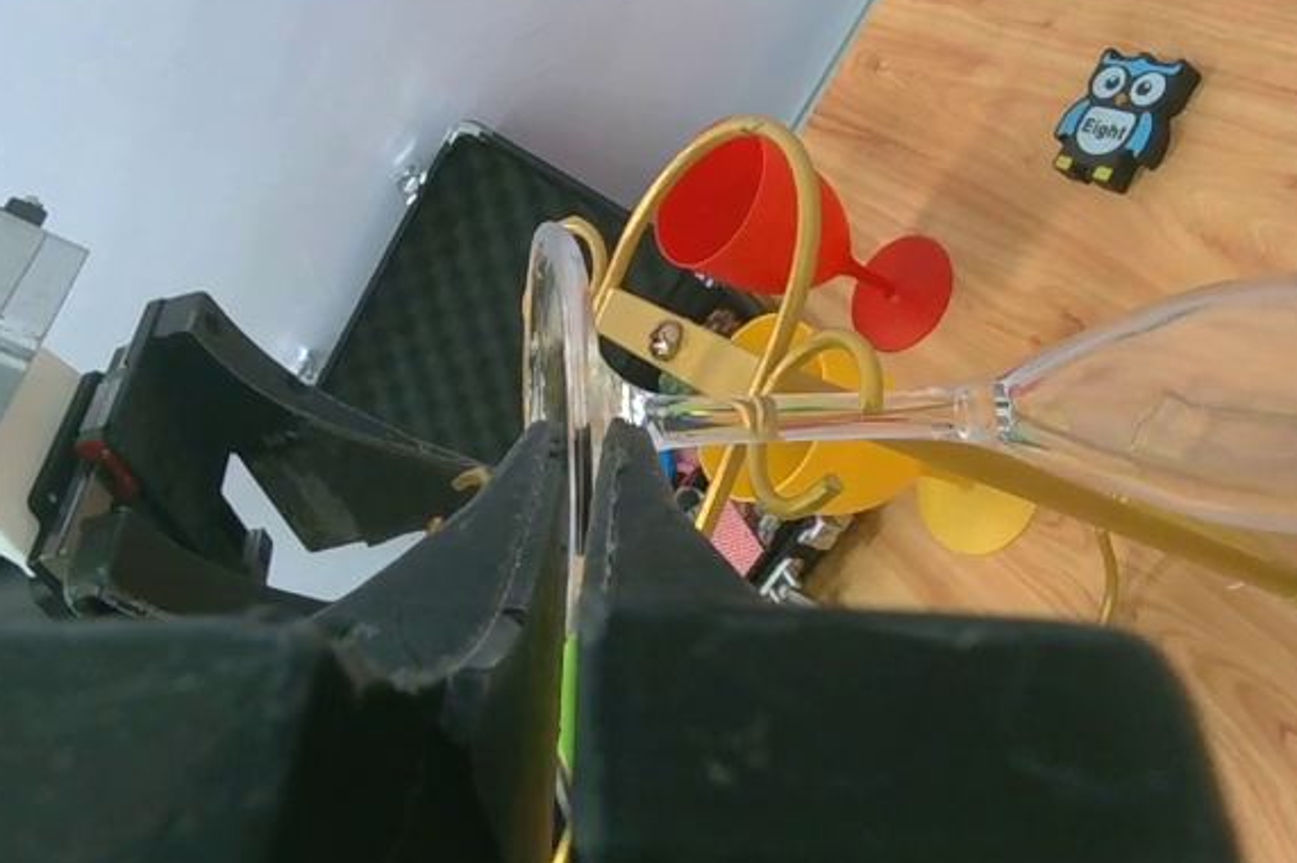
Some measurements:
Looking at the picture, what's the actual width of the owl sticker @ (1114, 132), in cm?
4.8 cm.
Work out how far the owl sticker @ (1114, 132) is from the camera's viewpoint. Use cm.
49.8 cm.
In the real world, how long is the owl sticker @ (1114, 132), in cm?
6.9 cm.
